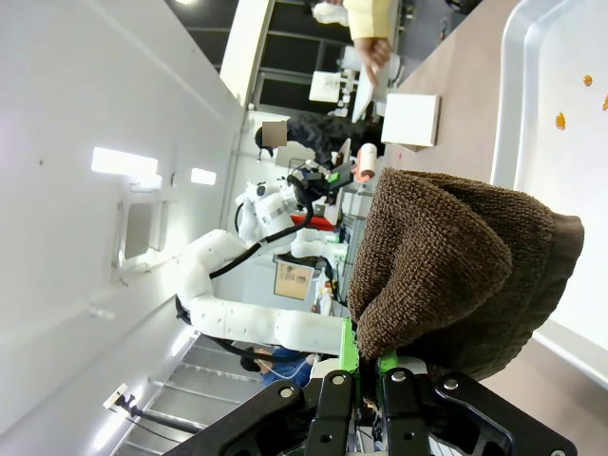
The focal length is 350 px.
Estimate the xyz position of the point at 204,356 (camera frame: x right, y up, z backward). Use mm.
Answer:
(-1338, -1684, -4642)

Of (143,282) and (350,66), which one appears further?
(350,66)

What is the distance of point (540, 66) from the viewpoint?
28.3 centimetres

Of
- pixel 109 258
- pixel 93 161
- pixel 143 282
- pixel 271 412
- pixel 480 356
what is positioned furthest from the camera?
pixel 143 282

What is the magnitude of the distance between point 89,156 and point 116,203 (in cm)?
55.8

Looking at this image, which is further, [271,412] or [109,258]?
[109,258]

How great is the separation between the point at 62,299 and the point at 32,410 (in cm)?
80.5

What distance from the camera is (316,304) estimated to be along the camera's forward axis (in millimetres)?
2989

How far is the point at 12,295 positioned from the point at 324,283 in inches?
89.82

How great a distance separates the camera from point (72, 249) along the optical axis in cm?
201.9

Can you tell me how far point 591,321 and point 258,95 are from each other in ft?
20.07

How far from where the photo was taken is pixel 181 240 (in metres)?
4.11

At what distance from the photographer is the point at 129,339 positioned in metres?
3.00

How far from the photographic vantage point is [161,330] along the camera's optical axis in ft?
12.57

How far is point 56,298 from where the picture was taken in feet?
6.13

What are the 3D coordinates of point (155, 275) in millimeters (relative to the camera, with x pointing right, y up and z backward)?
(-1533, -399, -3491)

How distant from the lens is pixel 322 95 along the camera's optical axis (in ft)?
15.83

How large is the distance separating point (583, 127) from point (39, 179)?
7.216 ft

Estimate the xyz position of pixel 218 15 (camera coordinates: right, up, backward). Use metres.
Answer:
(-1.344, 3.727, -4.863)

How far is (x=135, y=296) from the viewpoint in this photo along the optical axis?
3.08 m

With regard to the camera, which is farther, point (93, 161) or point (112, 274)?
point (112, 274)

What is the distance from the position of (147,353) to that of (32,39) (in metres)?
3.24

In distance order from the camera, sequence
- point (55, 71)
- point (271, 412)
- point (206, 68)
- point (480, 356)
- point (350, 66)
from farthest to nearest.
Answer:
point (350, 66) → point (206, 68) → point (55, 71) → point (480, 356) → point (271, 412)
